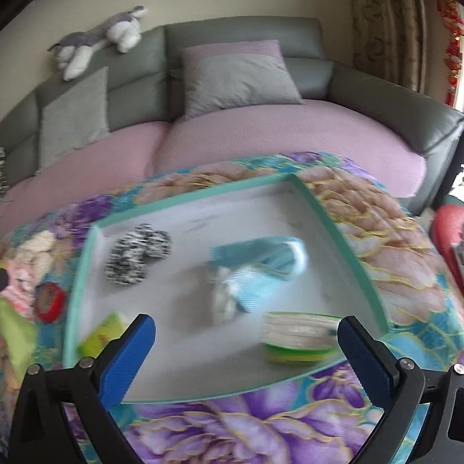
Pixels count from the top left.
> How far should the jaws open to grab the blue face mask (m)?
0.069 metres
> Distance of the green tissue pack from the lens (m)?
0.160 metres
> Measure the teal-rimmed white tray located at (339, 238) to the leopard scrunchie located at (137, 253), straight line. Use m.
0.207 metres
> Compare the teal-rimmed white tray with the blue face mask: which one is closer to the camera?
the blue face mask
